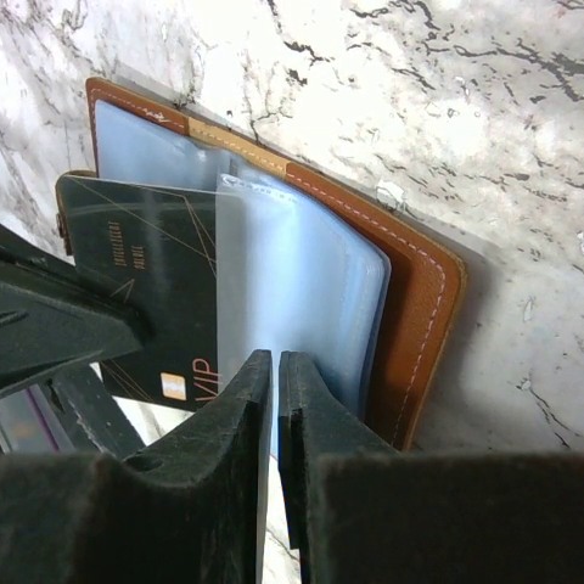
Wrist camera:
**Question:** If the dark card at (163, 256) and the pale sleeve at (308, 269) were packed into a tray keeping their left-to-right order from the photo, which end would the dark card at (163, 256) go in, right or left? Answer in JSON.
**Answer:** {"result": "left"}

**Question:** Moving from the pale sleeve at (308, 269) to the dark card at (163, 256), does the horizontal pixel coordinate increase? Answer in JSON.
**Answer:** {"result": "no"}

